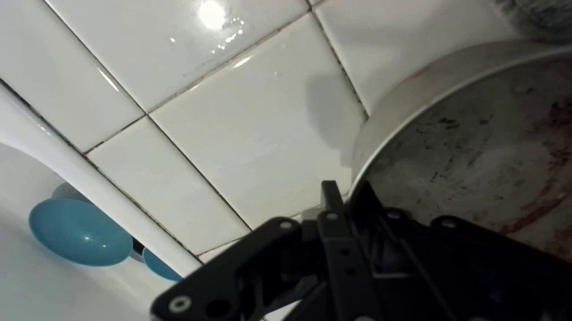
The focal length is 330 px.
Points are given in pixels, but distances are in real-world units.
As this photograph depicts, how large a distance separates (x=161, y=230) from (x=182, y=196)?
4.0 centimetres

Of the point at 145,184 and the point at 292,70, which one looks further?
the point at 145,184

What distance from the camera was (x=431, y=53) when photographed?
0.164 m

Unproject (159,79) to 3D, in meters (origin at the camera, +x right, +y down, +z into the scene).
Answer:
(-0.071, -0.046, 0.180)

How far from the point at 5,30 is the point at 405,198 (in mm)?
242

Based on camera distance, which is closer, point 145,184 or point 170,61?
point 170,61

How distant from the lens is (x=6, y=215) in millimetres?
488

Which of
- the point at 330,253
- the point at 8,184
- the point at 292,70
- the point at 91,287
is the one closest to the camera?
the point at 330,253

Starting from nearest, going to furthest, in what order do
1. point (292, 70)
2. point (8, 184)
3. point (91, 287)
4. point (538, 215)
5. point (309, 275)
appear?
point (309, 275) < point (292, 70) < point (538, 215) < point (8, 184) < point (91, 287)

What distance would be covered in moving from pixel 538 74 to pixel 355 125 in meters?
0.090

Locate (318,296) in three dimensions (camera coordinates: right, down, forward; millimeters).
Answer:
(8, 36, 88)

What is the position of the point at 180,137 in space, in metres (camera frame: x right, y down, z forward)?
(-0.066, -0.016, 0.200)

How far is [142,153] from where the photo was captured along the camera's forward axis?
0.682ft

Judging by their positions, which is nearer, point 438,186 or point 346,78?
point 346,78

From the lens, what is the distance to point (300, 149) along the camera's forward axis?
0.200 metres

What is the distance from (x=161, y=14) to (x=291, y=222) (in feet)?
0.396

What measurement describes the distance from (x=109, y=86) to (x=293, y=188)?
0.125 metres

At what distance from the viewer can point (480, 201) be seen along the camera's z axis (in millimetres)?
206

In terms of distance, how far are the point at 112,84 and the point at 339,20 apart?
128mm

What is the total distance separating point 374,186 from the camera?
20.1 centimetres

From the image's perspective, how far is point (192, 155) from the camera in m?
0.207

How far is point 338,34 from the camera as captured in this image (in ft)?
0.530

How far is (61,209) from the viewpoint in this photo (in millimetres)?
470
